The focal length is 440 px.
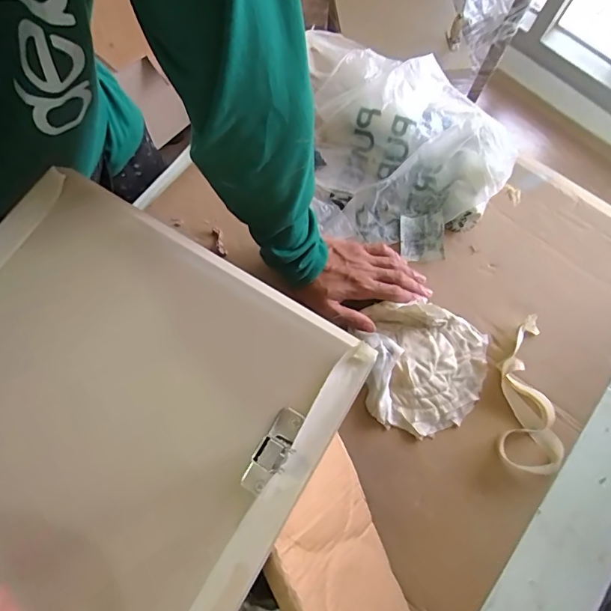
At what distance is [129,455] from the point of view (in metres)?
0.31

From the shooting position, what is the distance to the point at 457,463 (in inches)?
20.74

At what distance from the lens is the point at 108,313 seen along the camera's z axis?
334 mm

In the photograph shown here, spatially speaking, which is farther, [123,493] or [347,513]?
[347,513]

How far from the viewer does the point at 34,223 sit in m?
0.34

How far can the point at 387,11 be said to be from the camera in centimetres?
131.1

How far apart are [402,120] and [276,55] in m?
0.36

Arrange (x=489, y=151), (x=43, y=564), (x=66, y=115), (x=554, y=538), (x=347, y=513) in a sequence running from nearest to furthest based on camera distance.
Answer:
(x=43, y=564), (x=66, y=115), (x=347, y=513), (x=554, y=538), (x=489, y=151)

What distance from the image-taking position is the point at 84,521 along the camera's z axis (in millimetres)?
297

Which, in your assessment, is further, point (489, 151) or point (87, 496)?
point (489, 151)

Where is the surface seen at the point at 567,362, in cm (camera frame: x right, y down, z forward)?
(33.7, 7.4, 56.5)

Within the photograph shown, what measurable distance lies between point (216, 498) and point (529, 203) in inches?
22.02

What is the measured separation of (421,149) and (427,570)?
1.658 feet

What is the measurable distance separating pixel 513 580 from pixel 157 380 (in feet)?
1.54

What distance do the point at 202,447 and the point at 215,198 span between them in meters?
0.38

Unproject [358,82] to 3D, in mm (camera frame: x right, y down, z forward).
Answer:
(75, -317, 625)

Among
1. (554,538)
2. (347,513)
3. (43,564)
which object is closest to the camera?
(43,564)

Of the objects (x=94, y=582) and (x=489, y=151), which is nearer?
(x=94, y=582)

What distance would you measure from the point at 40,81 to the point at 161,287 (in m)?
0.16

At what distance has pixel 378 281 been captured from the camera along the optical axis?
541 mm

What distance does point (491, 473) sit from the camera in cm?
52.2

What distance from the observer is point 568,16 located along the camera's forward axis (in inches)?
72.66

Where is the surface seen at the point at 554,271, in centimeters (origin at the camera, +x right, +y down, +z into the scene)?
(32.9, -4.5, 58.1)
